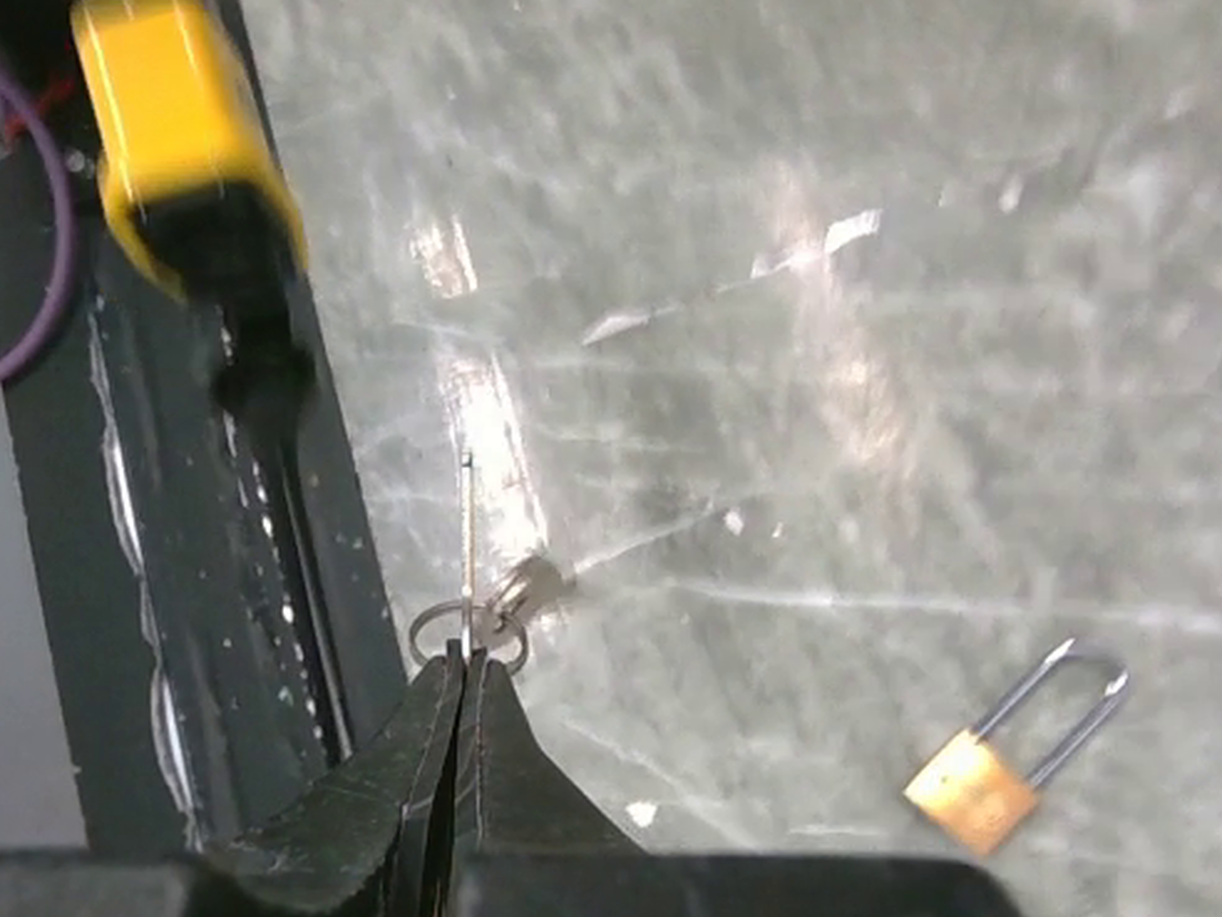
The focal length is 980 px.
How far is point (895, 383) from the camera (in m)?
0.33
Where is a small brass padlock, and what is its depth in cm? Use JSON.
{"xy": [969, 791], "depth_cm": 30.1}
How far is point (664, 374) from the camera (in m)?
0.36
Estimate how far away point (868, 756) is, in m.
0.32
